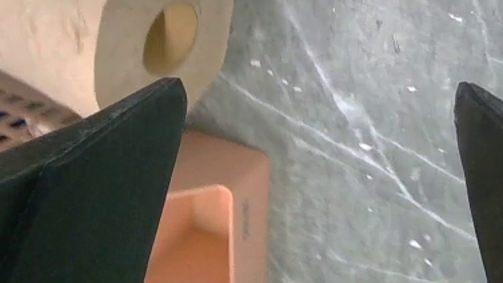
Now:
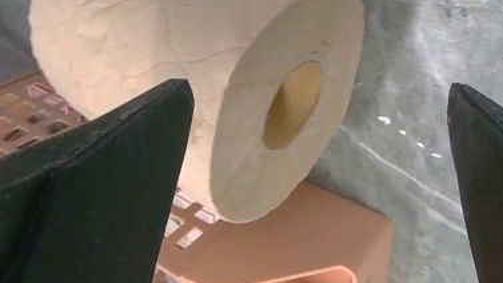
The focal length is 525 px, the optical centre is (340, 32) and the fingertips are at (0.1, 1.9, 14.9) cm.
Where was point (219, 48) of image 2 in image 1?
out of view
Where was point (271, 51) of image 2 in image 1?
out of view
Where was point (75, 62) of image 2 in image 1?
out of view
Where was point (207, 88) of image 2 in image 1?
[90, 6]
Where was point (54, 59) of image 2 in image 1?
out of view
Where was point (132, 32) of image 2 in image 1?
out of view
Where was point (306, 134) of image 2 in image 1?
[185, 70]
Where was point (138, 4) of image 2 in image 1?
out of view
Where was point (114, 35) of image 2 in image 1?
out of view
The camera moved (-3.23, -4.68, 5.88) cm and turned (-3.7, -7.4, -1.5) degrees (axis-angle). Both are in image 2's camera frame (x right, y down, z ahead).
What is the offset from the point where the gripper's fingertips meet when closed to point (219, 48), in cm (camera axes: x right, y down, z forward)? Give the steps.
Match in image 1: out of view, so can't triangulate
Estimated depth ≈ 17.3 cm
Right of the camera = (x - centre x) · depth / focal length = (219 - 340) · 17.3 / 525 = -4.0 cm
Down from the camera = (y - centre y) · depth / focal length = (48 - 32) · 17.3 / 525 = 0.5 cm
From the fingertips = (right, down, depth) - fingertips = (-4.0, 0.5, 17.3) - (0.1, 1.9, 14.9) = (-4.1, -1.4, 2.4) cm
If I closed now, would that point be between the fingertips? no
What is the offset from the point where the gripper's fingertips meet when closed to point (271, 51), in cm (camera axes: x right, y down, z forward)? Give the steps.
Match in image 1: out of view, so can't triangulate
Estimated depth ≈ 18.4 cm
Right of the camera = (x - centre x) · depth / focal length = (271 - 340) · 18.4 / 525 = -2.4 cm
Down from the camera = (y - centre y) · depth / focal length = (51 - 32) · 18.4 / 525 = 0.7 cm
From the fingertips = (right, down, depth) - fingertips = (-2.4, 0.7, 18.4) - (0.1, 1.9, 14.9) = (-2.5, -1.2, 3.5) cm
If I closed now, would that point be between the fingertips? no
